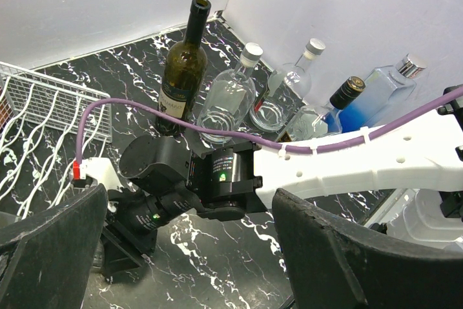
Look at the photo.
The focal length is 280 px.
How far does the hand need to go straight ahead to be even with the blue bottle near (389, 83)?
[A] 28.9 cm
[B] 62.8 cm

[A] 28.9 cm

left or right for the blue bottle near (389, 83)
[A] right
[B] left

[A] right

